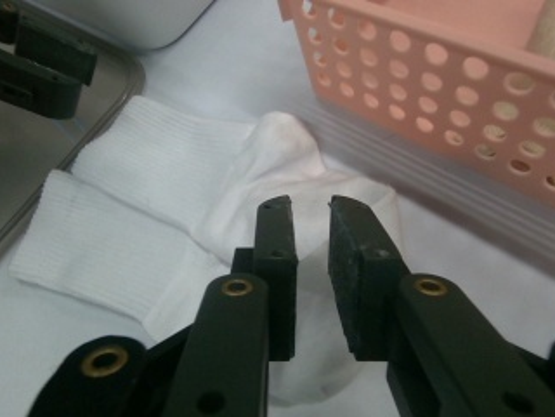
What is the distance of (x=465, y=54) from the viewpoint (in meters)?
0.128

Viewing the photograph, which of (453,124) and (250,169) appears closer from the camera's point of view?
(453,124)

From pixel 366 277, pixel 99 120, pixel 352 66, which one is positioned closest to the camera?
pixel 366 277

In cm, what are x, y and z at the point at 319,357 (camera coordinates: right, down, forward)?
(1.5, 5.2, 13.3)

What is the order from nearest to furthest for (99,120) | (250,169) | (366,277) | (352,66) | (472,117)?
1. (366,277)
2. (472,117)
3. (352,66)
4. (250,169)
5. (99,120)

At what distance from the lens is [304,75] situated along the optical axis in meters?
0.239

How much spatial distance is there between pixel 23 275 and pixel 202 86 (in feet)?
0.529

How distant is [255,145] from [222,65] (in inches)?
3.48

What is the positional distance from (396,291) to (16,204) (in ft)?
0.864

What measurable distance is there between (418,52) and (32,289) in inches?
9.42

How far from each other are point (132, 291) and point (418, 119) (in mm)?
171

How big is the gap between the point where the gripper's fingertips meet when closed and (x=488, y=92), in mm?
88

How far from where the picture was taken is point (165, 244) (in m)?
0.210

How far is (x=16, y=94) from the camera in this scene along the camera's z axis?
188mm

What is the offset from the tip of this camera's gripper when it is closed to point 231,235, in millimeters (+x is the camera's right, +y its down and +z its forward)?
(-32, 7, 74)

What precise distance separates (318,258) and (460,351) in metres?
0.086

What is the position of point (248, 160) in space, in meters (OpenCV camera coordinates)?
(-0.015, -0.025, 0.202)

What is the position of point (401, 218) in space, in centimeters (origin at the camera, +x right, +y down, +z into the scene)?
(6.2, 0.5, 18.8)

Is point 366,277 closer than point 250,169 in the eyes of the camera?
Yes

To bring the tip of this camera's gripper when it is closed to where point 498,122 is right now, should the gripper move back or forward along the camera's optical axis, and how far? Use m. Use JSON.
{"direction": "forward", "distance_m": 0.035}

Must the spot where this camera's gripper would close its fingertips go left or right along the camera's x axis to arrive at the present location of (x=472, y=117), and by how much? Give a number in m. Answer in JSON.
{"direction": "right", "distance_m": 0.071}

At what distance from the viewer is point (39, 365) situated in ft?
0.660

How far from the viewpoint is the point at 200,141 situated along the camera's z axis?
0.236m

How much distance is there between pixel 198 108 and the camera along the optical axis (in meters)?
0.249

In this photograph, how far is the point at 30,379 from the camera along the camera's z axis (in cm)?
19.9

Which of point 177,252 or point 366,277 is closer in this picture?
point 366,277

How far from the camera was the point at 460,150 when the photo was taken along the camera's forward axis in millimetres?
179
